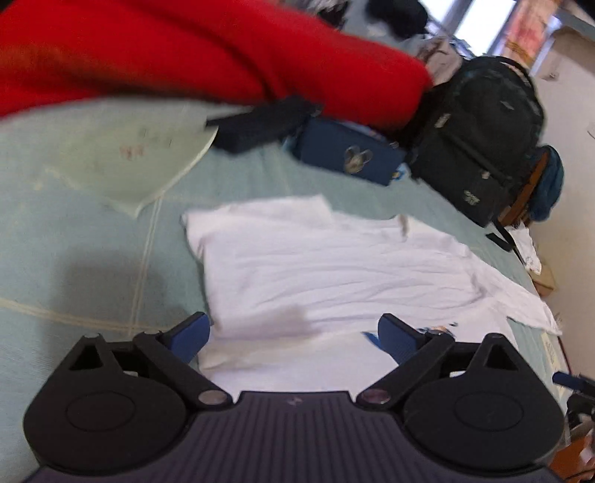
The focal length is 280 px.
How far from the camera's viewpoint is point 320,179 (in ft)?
1.33

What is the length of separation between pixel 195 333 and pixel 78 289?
0.407 ft

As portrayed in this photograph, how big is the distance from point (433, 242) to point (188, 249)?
13.46 inches

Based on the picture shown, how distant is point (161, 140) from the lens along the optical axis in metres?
0.33

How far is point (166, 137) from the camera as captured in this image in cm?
33.4

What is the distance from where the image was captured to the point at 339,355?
208 millimetres

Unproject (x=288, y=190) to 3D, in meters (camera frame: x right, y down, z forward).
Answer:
(-0.007, -0.077, 0.350)

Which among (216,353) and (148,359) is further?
(216,353)

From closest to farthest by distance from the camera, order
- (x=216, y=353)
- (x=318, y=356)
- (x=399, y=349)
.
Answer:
(x=399, y=349), (x=216, y=353), (x=318, y=356)

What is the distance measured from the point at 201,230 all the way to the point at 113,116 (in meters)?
0.29

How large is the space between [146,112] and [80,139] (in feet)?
0.44

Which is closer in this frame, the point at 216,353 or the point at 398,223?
the point at 216,353

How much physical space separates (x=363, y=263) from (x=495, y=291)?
0.27 meters

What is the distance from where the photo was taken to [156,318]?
0.18 meters

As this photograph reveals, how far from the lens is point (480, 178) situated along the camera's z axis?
21.55 inches

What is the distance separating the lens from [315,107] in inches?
16.58

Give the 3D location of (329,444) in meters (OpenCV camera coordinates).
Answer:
(0.007, 0.039, 0.045)

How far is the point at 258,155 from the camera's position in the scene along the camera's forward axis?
1.262ft

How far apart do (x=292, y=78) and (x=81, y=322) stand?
0.50 metres

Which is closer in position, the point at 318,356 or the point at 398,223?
the point at 318,356

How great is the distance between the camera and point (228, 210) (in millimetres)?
268

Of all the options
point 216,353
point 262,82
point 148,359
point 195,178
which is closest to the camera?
point 148,359

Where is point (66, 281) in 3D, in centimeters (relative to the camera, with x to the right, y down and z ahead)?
(-17.7, 2.4, 16.0)
